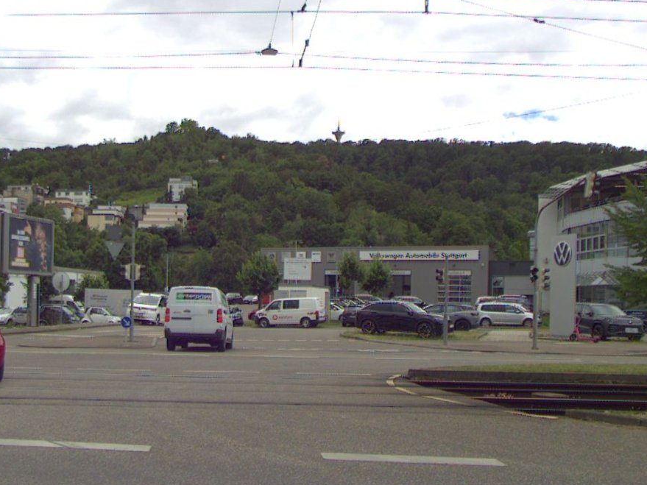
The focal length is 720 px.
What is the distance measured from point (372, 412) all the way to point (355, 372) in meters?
5.17

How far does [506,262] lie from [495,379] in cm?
7342

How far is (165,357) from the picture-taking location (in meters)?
15.2

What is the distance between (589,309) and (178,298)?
70.8 feet

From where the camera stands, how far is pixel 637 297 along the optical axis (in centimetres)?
5791

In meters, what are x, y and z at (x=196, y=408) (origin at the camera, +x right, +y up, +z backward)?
(-1.39, -1.75, -7.79)

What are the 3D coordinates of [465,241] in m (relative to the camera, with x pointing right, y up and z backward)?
(15.08, -0.05, -83.63)

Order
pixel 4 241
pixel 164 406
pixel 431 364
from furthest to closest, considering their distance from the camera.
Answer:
pixel 4 241, pixel 431 364, pixel 164 406

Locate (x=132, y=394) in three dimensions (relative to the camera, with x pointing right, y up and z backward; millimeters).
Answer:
(-2329, -1783, -8520)

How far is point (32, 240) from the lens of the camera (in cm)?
3513

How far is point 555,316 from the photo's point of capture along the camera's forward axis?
115 feet

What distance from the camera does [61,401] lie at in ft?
25.1

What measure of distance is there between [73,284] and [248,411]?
171 ft

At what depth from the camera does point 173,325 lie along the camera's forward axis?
21.1 meters

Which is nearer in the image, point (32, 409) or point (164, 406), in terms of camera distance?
point (32, 409)

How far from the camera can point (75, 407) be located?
7.31m

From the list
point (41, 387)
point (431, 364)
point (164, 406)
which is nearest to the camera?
point (164, 406)

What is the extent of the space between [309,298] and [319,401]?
40155 millimetres

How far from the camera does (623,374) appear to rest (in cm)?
1511

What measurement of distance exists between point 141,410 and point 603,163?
2628 inches

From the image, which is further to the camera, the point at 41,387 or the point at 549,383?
the point at 549,383

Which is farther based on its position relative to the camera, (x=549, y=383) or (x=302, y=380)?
(x=549, y=383)

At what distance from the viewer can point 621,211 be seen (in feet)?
184
